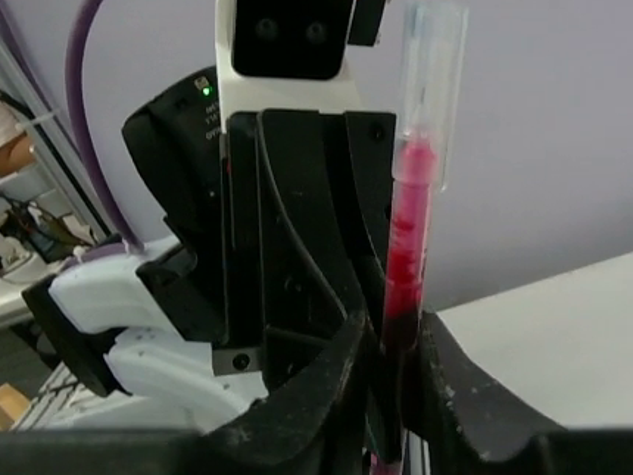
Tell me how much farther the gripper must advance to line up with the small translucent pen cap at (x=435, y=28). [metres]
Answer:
~0.031 metres
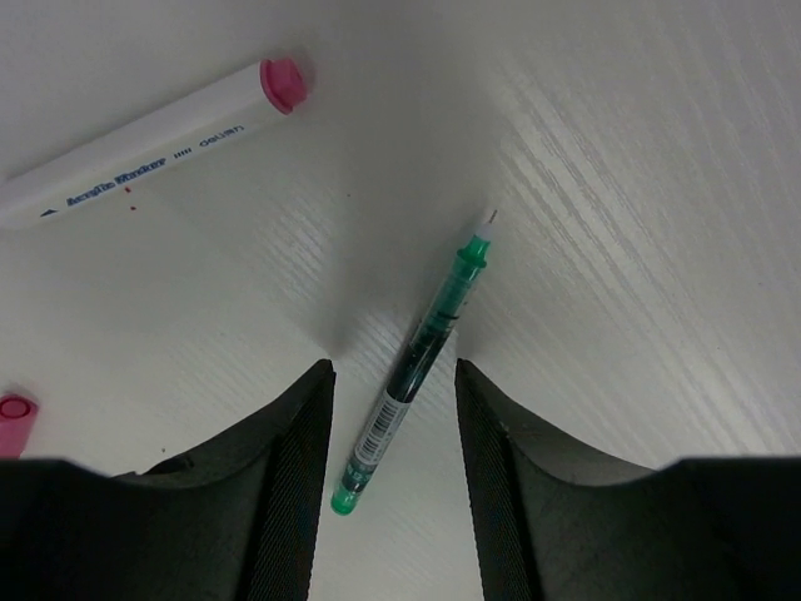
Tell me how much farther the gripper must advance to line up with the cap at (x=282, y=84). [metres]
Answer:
~0.033 metres
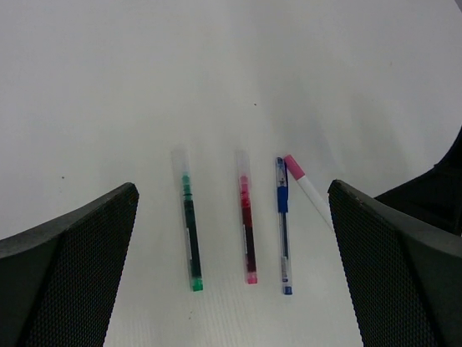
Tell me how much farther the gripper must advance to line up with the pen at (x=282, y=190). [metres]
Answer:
~0.120 metres
